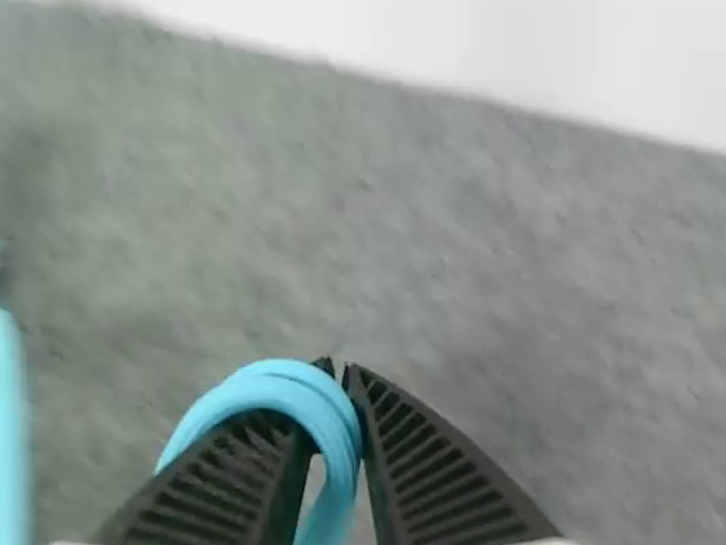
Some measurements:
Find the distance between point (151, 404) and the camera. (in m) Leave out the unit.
0.282

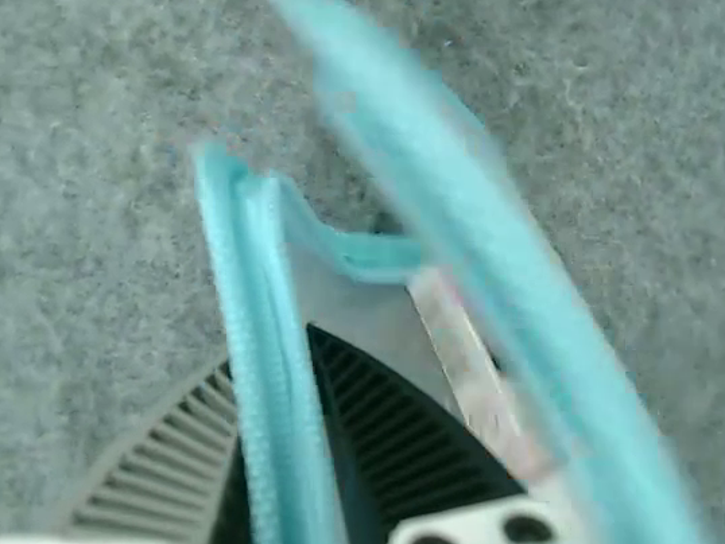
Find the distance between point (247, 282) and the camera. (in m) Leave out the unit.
0.112

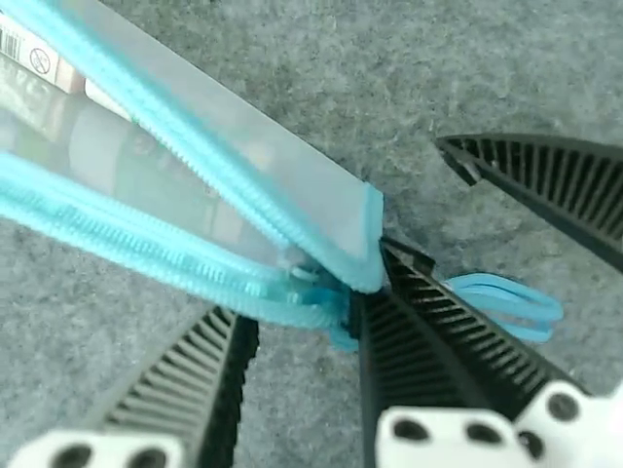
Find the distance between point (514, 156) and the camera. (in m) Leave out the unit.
0.125

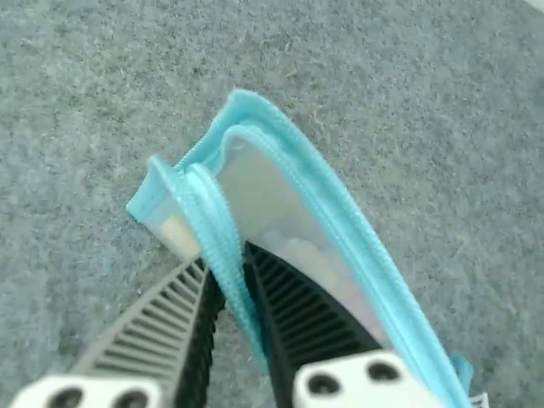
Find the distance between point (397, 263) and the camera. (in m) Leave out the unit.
0.233

